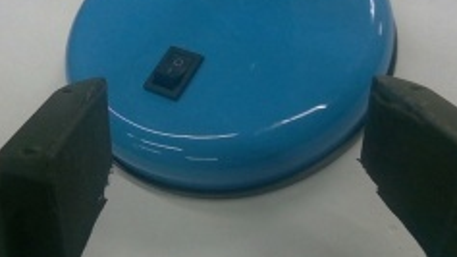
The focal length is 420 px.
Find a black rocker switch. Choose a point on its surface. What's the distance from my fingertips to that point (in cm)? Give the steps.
Where the fingertips would meet: at (240, 134), depth ≈ 11.2 cm
Black rocker switch: at (178, 66), depth ≈ 16.0 cm
Ahead = object depth - fingertip depth = 16.0 - 11.2 = 4.8 cm
Right of the fingertips ≈ -2.0 cm
Down from the fingertips ≈ -2.3 cm
Distance = sqrt(ahead^2 + right^2 + down^2) = sqrt(4.8^2 + (-2.0)^2 + (-2.3)^2) = 5.7 cm
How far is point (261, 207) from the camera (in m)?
0.153
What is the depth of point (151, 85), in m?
0.159
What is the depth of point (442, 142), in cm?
7.8
